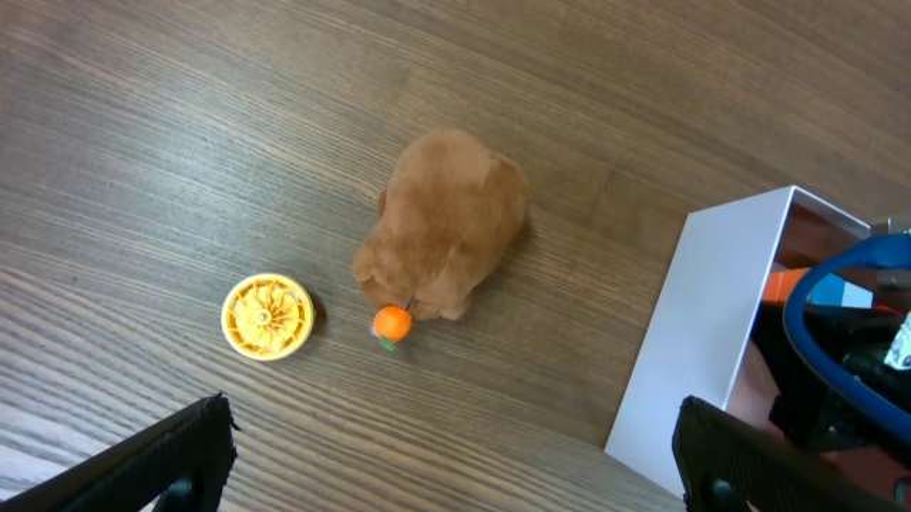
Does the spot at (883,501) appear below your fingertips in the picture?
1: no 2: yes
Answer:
2
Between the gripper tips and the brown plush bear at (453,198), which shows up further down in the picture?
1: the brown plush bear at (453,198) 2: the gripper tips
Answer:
2
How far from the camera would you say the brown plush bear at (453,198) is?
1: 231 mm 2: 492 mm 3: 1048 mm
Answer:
1
